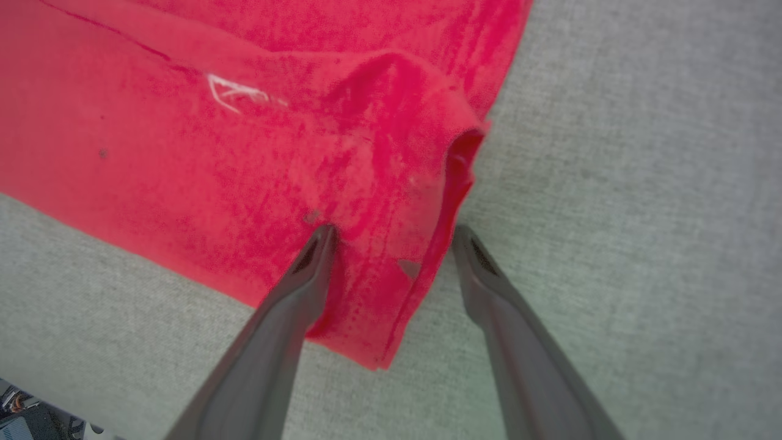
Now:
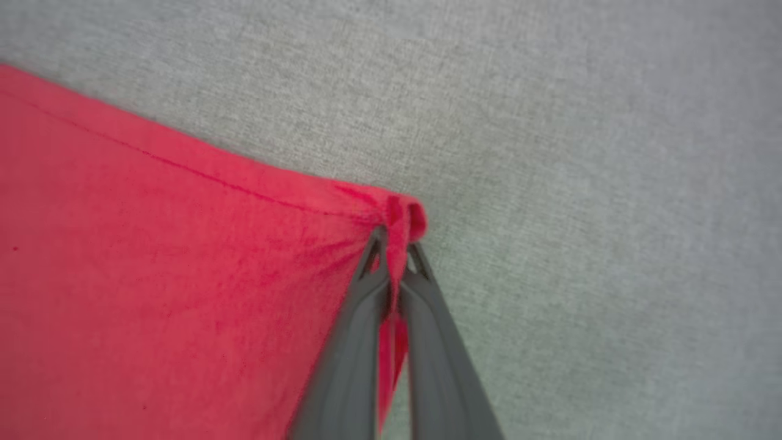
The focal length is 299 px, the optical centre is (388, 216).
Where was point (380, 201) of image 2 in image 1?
moved
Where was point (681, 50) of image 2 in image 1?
out of view
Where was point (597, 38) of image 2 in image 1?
out of view
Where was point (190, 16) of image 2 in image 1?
out of view
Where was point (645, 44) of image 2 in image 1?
out of view
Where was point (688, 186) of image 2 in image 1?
out of view
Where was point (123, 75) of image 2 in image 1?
out of view
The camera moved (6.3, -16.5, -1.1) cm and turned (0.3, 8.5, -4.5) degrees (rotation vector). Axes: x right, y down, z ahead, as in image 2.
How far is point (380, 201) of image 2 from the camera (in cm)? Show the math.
Match in image 1: it moved, so can't triangulate
Estimated depth ≈ 10.3 cm
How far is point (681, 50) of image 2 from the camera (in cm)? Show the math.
Match in image 1: out of view, so can't triangulate
Estimated depth ≈ 12.9 cm
